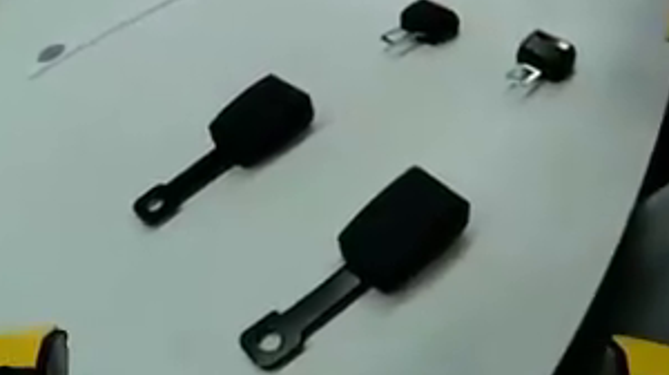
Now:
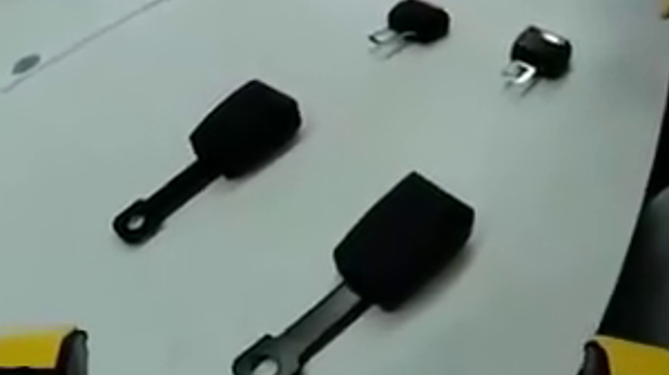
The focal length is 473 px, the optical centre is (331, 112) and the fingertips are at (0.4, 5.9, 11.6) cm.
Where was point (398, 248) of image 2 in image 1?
[399, 240]
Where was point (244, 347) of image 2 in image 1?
[251, 322]
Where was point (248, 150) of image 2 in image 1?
[263, 141]
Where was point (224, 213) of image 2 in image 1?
[238, 199]
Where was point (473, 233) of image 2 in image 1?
[469, 224]
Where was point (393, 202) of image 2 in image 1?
[394, 193]
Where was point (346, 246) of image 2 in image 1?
[349, 233]
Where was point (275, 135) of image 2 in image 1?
[289, 127]
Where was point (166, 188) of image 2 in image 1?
[184, 174]
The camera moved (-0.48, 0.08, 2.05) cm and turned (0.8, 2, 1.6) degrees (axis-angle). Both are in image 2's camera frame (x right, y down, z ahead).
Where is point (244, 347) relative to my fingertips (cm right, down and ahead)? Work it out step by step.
In image 1: (251, 322)
Lens distortion: too large to triangulate
Depth by eye ~ 22.8 cm
Right of the camera ~ -4.7 cm
Down from the camera ~ 12.5 cm
From the fingertips = (right, down, depth) - fingertips = (-4.7, 12.5, 22.8) - (0.4, 5.9, 11.6) = (-5.1, 6.6, 11.2) cm
Between the fingers? no
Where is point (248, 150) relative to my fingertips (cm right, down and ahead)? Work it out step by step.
In image 1: (263, 141)
Lens distortion: small
Corrected for the turn = (263, 141) rotated by (-0.8, -2, -1.6) degrees = (247, 150)
Shift in x = 247 - 248 = -1 px, too small to triangulate
Depth by eye ~ 32.3 cm
Right of the camera = (x - centre x) * depth / focal length = (248 - 331) * 32.3 / 473 = -5.7 cm
Down from the camera = (y - centre y) * depth / focal length = (150 - 112) * 32.3 / 473 = 2.6 cm
From the fingertips = (right, down, depth) - fingertips = (-5.7, 2.6, 32.3) - (0.4, 5.9, 11.6) = (-6.1, -3.3, 20.7) cm
Between the fingers? no
